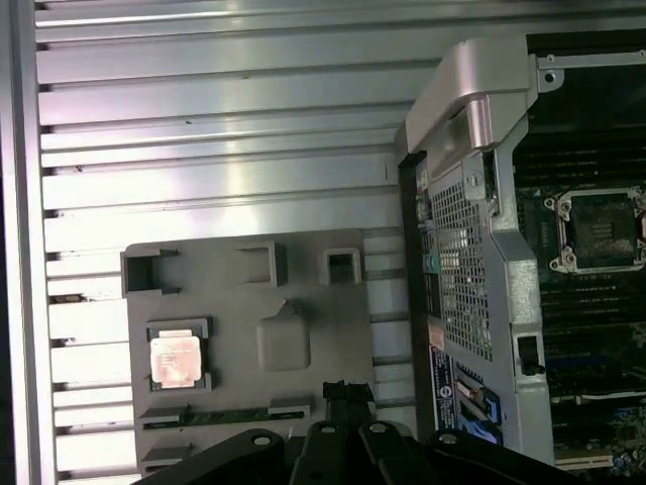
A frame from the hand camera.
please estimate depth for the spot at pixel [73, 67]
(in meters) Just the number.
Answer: 0.370
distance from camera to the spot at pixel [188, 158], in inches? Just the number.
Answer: 14.6
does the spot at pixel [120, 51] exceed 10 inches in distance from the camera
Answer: yes
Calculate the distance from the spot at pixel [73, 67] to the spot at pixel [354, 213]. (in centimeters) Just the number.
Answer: 29.8
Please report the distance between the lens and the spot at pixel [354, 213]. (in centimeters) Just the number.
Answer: 37.2
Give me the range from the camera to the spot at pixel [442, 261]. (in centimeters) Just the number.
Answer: 30.5
